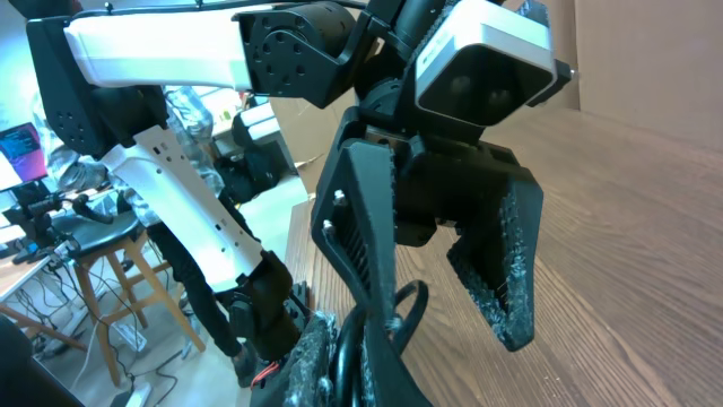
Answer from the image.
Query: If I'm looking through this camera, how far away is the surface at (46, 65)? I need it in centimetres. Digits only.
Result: 31.7
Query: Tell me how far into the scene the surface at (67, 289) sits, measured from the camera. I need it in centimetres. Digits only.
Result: 296.8
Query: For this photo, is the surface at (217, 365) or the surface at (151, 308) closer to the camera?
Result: surface at (217, 365)
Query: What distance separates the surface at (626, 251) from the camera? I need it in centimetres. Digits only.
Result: 49.8
